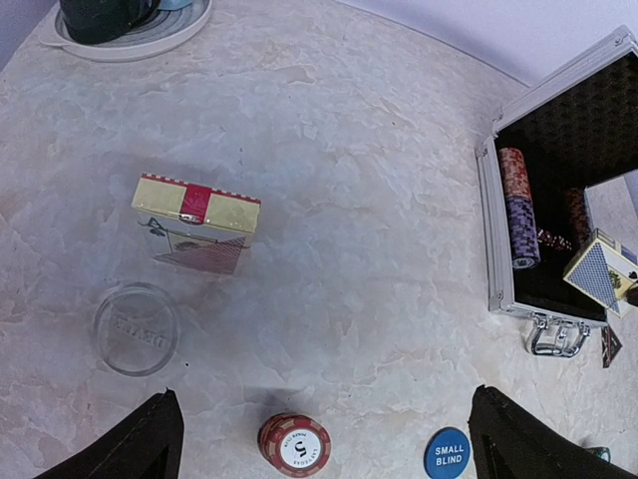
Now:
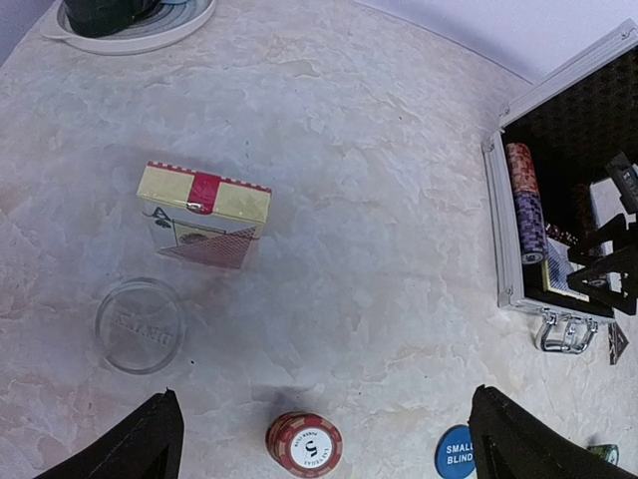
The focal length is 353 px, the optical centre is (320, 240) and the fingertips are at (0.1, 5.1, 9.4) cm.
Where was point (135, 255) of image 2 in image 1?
[131, 261]
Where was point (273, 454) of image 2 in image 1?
[264, 454]
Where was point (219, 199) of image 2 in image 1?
[210, 210]
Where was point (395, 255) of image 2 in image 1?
[386, 261]
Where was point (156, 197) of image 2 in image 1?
[149, 208]
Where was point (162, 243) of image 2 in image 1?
[158, 250]
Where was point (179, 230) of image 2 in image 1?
[173, 238]
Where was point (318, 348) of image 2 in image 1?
[309, 352]
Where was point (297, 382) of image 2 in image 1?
[288, 384]
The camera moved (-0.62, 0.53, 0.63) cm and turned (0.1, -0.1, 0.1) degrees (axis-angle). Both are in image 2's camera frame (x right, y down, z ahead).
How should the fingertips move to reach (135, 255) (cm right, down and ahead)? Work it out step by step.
In image 1: (131, 261)
Lens distortion: too large to triangulate
Depth by eye: about 22.4 cm
Right of the camera: about -13.0 cm
Down from the camera: about 1.1 cm
From the fingertips = (right, down, depth) - fingertips = (-13.0, 1.1, 22.4) - (0.1, 5.1, 9.4) = (-13.1, -4.0, 13.0) cm
Between the fingers? no
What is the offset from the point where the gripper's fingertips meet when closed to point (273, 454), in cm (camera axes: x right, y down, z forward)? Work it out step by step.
In image 1: (264, 454)
Lens distortion: too large to triangulate
Depth by eye: about 19.2 cm
Right of the camera: about -2.9 cm
Down from the camera: about 13.4 cm
From the fingertips = (right, down, depth) - fingertips = (-2.9, 13.4, 19.2) - (0.1, 5.1, 9.4) = (-3.0, 8.3, 9.8) cm
Between the fingers? no
